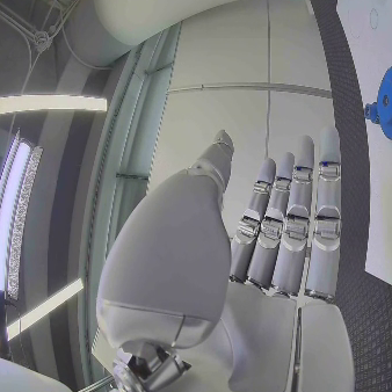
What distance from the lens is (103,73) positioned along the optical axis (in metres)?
1.455

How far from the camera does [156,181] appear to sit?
42.44 inches

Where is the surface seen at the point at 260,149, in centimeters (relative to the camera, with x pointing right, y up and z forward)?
(35.5, 21.0, 81.1)

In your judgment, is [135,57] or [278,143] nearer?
[278,143]

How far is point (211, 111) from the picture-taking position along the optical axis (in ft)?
3.080

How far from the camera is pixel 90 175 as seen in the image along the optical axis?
53.32 inches

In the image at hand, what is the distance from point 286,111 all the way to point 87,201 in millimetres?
1763

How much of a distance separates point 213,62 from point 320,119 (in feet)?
2.546

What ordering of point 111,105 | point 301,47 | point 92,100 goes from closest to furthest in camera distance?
1. point 301,47
2. point 92,100
3. point 111,105

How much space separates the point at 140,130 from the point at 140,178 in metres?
0.414

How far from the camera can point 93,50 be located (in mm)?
1140

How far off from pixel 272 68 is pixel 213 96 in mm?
411

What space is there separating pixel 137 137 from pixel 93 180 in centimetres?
57.7

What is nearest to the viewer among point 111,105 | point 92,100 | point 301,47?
point 301,47

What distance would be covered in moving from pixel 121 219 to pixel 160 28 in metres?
1.576

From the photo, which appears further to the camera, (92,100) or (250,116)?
(92,100)

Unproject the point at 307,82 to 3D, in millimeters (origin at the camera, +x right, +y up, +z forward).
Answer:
(658, 555, 703)

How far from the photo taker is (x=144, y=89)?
1.606 meters

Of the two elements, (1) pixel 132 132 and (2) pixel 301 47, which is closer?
(2) pixel 301 47

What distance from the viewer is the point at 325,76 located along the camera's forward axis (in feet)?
2.138

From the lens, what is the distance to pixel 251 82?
0.842m

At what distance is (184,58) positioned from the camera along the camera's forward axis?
3.423ft

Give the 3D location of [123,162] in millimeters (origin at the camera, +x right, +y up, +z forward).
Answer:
(-815, 300, 1657)
